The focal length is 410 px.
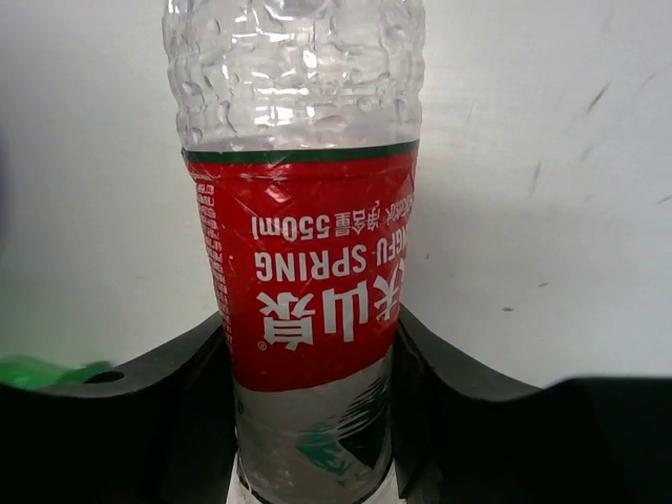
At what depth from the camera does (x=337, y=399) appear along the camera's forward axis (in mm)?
97

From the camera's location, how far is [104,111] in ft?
0.714

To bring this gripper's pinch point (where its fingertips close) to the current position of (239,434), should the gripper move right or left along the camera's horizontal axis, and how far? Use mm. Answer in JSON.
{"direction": "left", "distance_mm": 19}

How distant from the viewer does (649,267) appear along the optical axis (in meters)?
0.210

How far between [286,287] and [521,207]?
0.165 meters

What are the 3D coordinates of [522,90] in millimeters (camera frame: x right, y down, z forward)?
(90, -81, 198)

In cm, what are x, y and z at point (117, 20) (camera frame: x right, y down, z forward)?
(-11.2, -12.1, 20.7)

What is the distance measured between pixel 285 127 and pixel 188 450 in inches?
2.53

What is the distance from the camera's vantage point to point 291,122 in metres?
0.079

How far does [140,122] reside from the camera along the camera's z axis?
21.7 centimetres

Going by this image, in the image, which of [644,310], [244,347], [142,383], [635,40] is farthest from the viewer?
[644,310]

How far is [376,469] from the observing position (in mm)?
111

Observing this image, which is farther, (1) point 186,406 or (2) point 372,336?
(2) point 372,336

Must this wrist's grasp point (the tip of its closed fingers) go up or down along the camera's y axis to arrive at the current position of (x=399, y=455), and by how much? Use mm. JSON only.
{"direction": "down", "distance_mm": 32}

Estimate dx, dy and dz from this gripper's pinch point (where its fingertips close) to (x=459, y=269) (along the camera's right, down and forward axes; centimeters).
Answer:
(7.2, -1.1, 6.9)

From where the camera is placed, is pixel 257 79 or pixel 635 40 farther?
pixel 635 40

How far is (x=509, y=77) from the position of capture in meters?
0.197

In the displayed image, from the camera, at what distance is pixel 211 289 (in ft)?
0.766

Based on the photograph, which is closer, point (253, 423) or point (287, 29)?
point (287, 29)

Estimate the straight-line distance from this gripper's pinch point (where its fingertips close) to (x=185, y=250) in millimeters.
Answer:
115

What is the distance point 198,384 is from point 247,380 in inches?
0.71

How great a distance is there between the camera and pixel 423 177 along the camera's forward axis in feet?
0.691

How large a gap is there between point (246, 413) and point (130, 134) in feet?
0.588

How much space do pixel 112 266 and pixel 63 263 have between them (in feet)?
0.101

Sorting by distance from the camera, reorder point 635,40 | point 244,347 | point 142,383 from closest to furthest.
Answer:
1. point 142,383
2. point 244,347
3. point 635,40

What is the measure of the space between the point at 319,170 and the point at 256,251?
0.068 ft

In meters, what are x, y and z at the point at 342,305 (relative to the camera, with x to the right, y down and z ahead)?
(0.001, 0.010, 0.090)
